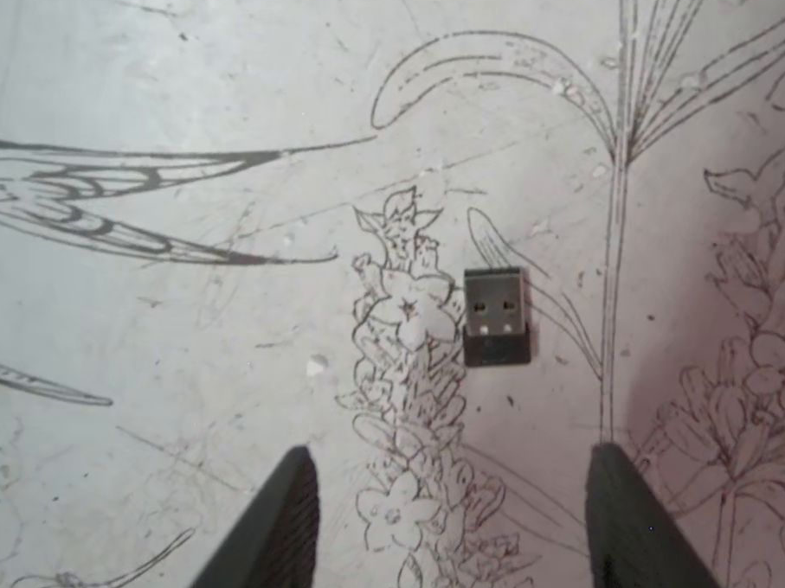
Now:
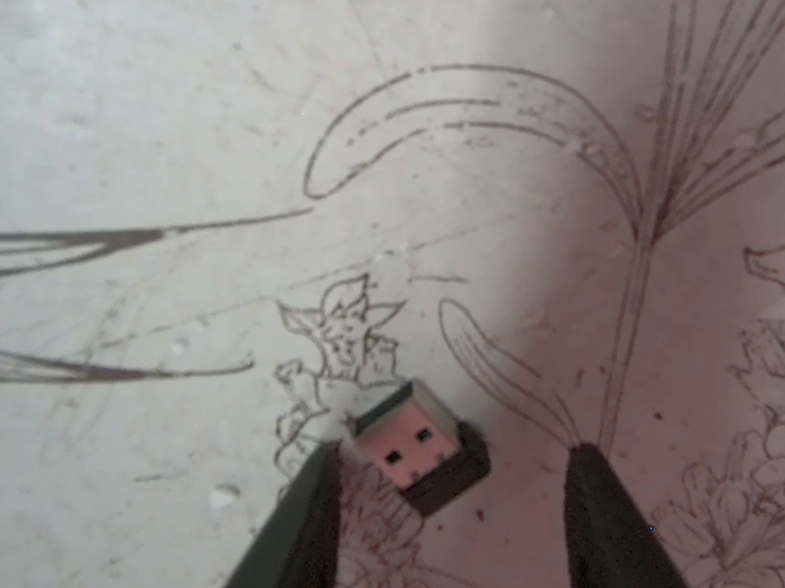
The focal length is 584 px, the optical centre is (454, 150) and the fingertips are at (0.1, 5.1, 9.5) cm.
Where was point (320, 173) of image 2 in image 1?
[381, 110]
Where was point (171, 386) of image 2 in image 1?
[282, 271]
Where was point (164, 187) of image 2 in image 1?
[282, 121]
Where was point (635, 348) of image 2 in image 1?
[624, 255]
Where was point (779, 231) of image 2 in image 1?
[731, 156]
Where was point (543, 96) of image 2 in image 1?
[532, 51]
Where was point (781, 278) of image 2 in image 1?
[739, 196]
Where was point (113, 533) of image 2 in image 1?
[240, 390]
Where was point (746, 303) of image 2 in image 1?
[712, 218]
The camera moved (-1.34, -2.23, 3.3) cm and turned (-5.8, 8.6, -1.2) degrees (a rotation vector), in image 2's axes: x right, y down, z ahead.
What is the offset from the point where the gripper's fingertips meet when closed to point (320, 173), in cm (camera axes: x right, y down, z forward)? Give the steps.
In image 1: (381, 110)
Lens distortion: small
Corrected for the turn = (381, 110) rotated by (5.8, -8.6, 1.2) degrees = (290, 45)
Parallax in y = 45 - 173 = -128 px
Pixels from centre = 45 - 150 = -105 px
Depth = (focal length * move down - pixels from centre * move ahead) / parallax = (584 * (-2.23) - (-105) * 3.3) / (-128) = (-1302.32 - (-346.5)) / (-128) = -955.82 / (-128) = 7.5 cm
Right of the camera = (x - centre x) * depth / focal length = (320 - 454) * 7.5 / 584 = -1.7 cm
Down from the camera = (y - centre y) * depth / focal length = (173 - 150) * 7.5 / 584 = 0.3 cm
Offset = (right, down, depth) - fingertips = (-1.7, 0.3, 7.5) - (0.1, 5.1, 9.5) = (-1.8, -4.8, -2.0) cm
Between the fingers? no
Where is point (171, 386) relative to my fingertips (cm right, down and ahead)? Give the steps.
In image 1: (282, 271)
Lens distortion: small
Corrected for the turn = (282, 271) rotated by (5.8, -8.6, 1.2) degrees = (183, 211)
Parallax in y = 211 - 386 = -175 px
Pixels from centre = 211 - 150 = 61 px
Depth = (focal length * move down - pixels from centre * move ahead) / parallax = (584 * (-2.23) - 61 * 3.3) / (-175) = (-1302.32 - 201.3) / (-175) = -1503.62 / (-175) = 8.6 cm
Right of the camera: about -4.1 cm
Down from the camera: about 3.2 cm
Offset = (right, down, depth) - fingertips = (-4.1, 3.2, 8.6) - (0.1, 5.1, 9.5) = (-4.2, -1.9, -0.9) cm
Between the fingers? no
